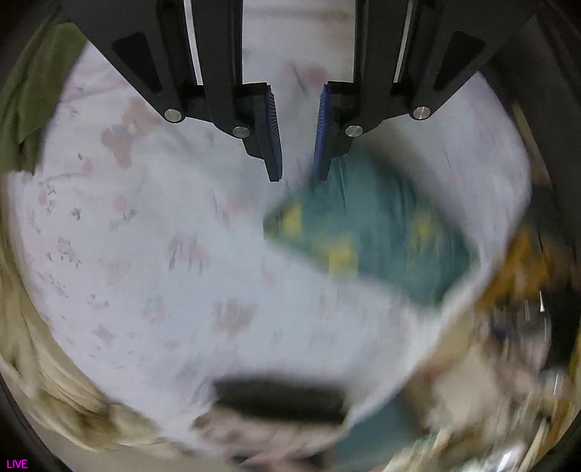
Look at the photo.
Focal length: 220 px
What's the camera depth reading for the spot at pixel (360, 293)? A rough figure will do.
~27 cm
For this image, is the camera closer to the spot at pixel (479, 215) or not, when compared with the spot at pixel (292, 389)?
Yes
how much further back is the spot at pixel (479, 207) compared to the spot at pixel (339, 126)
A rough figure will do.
~17 cm
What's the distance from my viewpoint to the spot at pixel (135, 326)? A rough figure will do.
~23 cm
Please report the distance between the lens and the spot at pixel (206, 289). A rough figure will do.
~22 cm
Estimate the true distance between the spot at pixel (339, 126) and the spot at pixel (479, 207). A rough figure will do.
~30 cm
